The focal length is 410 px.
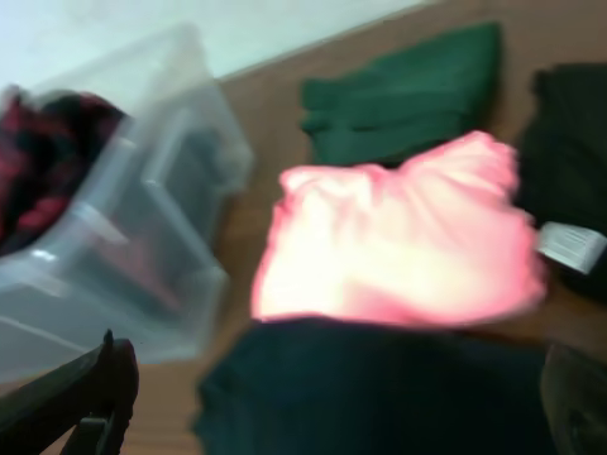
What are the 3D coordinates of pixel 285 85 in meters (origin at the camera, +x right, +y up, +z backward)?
(-0.023, 0.188, -0.546)

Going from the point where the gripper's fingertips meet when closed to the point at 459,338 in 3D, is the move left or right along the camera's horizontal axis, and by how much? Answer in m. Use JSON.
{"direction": "right", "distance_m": 0.073}

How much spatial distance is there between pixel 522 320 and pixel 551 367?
0.482 feet

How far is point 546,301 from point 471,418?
9.2cm

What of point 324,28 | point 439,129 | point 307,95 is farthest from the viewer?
point 324,28

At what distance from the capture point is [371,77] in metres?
0.362

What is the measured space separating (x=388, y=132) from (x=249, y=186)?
17.0 centimetres

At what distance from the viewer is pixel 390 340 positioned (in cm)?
19.7

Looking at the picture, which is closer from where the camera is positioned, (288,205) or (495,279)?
(495,279)

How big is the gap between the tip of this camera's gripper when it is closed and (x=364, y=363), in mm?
103

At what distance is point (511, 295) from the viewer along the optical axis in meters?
0.209

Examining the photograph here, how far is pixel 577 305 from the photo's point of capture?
0.208 metres

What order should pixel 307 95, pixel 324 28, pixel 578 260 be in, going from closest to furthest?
pixel 578 260 < pixel 307 95 < pixel 324 28

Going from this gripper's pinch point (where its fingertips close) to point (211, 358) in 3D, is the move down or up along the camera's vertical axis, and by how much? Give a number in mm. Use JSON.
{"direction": "down", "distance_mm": 59}

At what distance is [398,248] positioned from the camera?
0.238 meters

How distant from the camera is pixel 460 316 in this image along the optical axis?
0.708 ft

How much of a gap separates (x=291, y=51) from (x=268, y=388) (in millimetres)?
508

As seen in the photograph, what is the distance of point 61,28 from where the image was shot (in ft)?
1.999

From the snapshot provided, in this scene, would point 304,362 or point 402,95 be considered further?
point 402,95

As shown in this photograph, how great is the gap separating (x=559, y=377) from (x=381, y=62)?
1.139 ft

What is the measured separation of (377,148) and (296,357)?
0.169 m

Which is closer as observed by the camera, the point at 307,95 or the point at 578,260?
the point at 578,260

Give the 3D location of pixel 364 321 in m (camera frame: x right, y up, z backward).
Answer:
(0.035, -0.054, -0.232)

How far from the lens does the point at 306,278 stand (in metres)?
0.260

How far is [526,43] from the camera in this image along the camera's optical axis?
0.378 meters

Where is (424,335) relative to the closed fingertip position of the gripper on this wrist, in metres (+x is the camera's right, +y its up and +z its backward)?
(0.053, -0.020, -0.109)

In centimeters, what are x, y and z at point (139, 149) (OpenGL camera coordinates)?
(-10.6, 5.1, -27.7)
